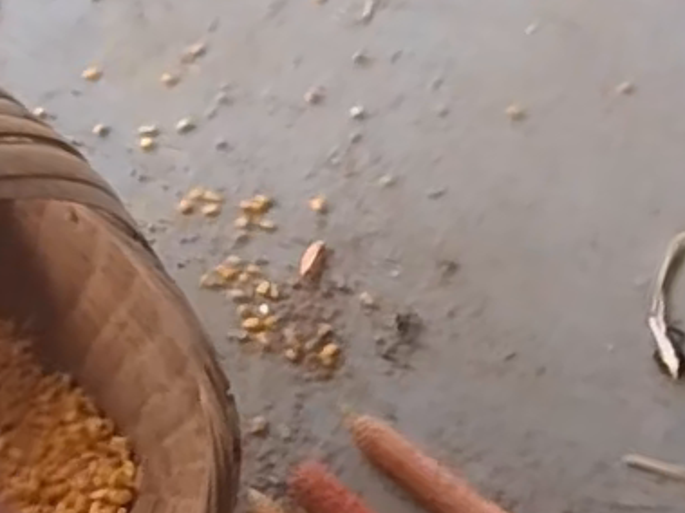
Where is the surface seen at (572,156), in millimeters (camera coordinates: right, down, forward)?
(224, -102, 1088)

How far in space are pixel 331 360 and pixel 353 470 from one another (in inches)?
3.96

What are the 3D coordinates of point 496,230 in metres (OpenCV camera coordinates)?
(0.144, -0.026, 1.040)

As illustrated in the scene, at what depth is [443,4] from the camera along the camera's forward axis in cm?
114.0

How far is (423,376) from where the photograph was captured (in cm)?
93.5

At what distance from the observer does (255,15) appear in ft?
3.590

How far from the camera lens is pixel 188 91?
40.60 inches

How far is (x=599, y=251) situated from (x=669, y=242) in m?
0.065

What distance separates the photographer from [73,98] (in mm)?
990

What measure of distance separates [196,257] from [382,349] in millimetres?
189

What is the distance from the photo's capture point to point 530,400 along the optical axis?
96.7cm

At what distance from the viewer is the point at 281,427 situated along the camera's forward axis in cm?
89.2

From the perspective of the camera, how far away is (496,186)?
105.4cm

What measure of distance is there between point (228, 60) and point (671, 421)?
0.542 meters

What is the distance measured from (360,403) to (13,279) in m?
0.329

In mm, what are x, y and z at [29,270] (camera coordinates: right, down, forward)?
(-261, 12, 826)

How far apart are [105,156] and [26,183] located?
43.0 centimetres

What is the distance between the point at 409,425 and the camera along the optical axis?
0.929 meters
